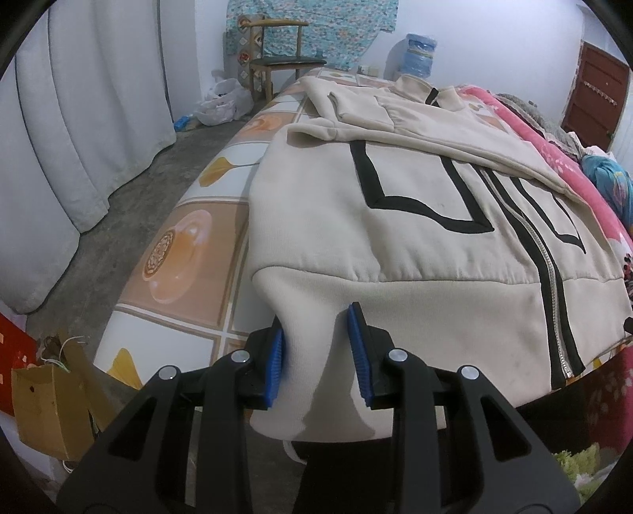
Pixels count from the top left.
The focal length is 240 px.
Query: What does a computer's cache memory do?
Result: It keeps frequently used data close to the processor so it can be reached faster.
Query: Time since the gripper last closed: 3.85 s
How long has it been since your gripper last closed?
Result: 3.85 s
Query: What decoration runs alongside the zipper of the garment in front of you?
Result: Black stripes run along both sides of the zipper.
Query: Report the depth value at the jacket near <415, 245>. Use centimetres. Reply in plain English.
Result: 13.9 cm.
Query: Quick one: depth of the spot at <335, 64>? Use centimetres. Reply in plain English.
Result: About 154.0 cm.
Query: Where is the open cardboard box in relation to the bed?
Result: The cardboard box is on the left, beside the bed near the floor.
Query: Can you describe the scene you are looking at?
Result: A cream hooded zip-up garment with black trim is laid out on a bed with a patterned cover, and your two black gripper fingers with blue pads are in front of it. Pale curtains hang on the left, and a wooden chair and a blue water jug are in the background. A brown door is at the upper right.
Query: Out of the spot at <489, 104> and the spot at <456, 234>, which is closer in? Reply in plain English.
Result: Going with the spot at <456, 234>.
